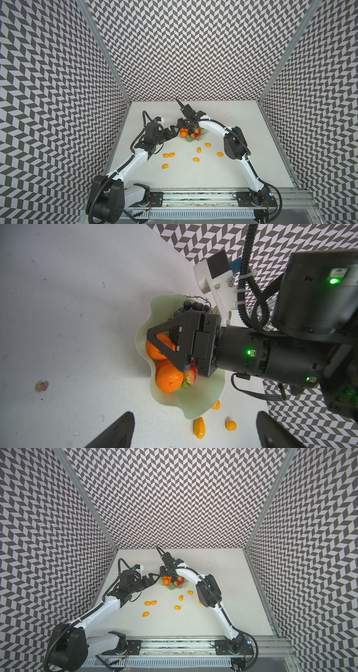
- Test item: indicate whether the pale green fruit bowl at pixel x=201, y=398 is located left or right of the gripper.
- The pale green fruit bowl at pixel x=201, y=398? right.
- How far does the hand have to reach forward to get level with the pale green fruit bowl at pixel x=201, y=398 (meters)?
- 0.122 meters or so.
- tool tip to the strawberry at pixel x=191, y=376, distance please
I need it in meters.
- The gap is 0.167 meters.
